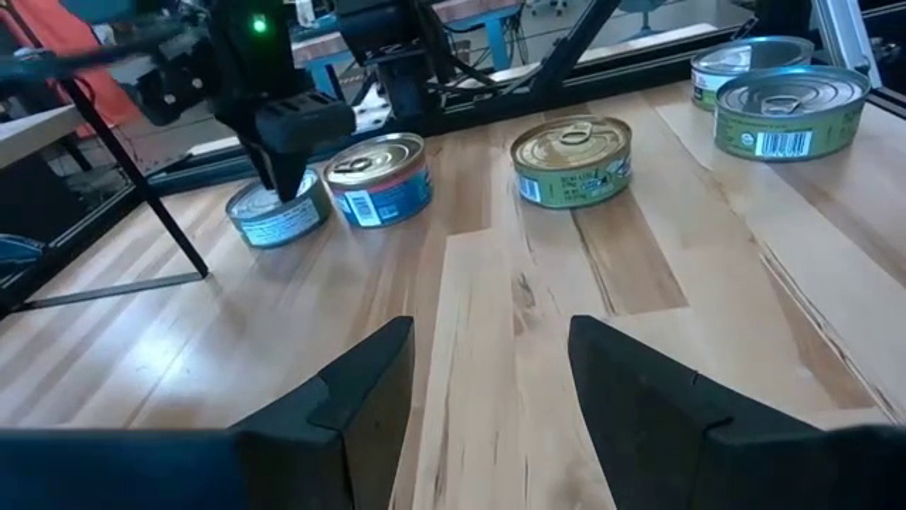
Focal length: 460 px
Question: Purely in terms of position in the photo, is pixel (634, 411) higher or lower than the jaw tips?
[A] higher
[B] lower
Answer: B

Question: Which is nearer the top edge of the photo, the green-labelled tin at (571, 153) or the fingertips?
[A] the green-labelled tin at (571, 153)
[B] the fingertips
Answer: A

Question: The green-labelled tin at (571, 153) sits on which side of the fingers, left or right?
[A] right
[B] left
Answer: A

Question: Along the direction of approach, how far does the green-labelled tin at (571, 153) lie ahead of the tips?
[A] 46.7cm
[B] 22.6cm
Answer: B

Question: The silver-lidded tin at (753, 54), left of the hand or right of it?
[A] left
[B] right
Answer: B

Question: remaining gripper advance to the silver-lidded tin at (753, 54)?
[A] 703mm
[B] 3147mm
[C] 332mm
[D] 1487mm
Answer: C

